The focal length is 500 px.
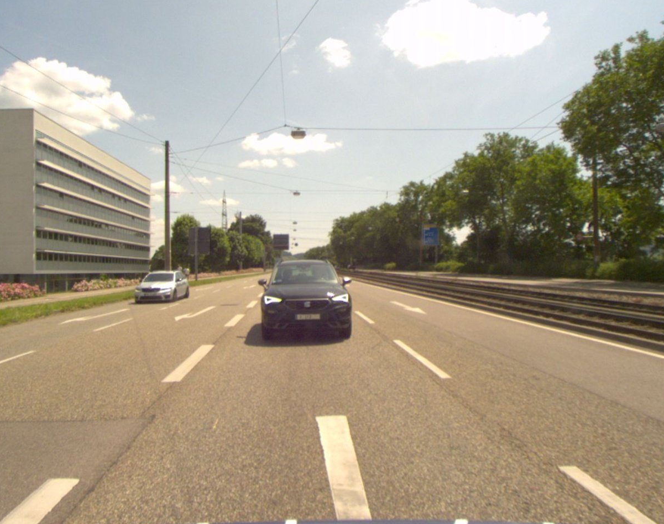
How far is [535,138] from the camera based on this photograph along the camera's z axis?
5957 cm

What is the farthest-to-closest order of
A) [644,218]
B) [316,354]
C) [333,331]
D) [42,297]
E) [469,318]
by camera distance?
[644,218], [42,297], [469,318], [333,331], [316,354]

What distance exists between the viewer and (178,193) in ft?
131

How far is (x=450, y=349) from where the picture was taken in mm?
9274

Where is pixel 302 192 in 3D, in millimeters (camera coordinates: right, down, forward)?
(-3205, -6706, 49064)

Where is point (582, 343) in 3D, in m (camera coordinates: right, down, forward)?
(4.53, 1.51, 9.64)

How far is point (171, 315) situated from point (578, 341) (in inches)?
486

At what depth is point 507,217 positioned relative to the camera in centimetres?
6197

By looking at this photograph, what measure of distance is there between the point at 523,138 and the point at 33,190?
67.7 m

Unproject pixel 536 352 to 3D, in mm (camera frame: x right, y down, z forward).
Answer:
(3393, 1547, 8818)

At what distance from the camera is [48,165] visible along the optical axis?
7558 cm

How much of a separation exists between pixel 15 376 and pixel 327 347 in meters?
5.32

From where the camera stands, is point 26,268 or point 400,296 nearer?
point 400,296

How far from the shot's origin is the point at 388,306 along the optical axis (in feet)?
58.8

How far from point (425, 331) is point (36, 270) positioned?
76270mm

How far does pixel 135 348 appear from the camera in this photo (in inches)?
393

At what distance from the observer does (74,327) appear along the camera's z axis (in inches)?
548

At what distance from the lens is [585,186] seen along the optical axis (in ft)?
164

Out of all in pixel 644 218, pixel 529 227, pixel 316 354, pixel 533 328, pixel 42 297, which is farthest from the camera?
pixel 529 227

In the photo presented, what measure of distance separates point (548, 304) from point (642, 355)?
34.8 feet

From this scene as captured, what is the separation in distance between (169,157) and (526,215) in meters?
34.8

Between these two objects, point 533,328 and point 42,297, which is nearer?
point 533,328
